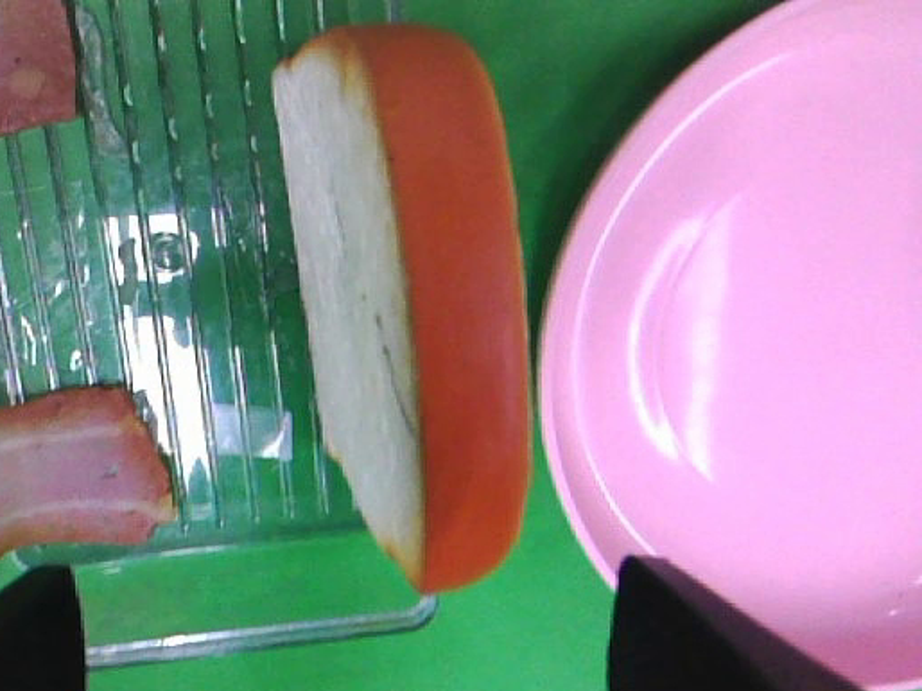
the round pink plate at (732, 350) forward separation from the jaw tips along the gripper's axis: 6.1 in
Hand cam up/down from the gripper's centerline for the bread slice at (397, 171): up
TCP lateral offset to the round pink plate at (732, 350): right: 4.7 in
left/right shift for the bread slice at (397, 171): right: 0.3 in
the bread slice at (397, 171) observed depth: 5.0 in
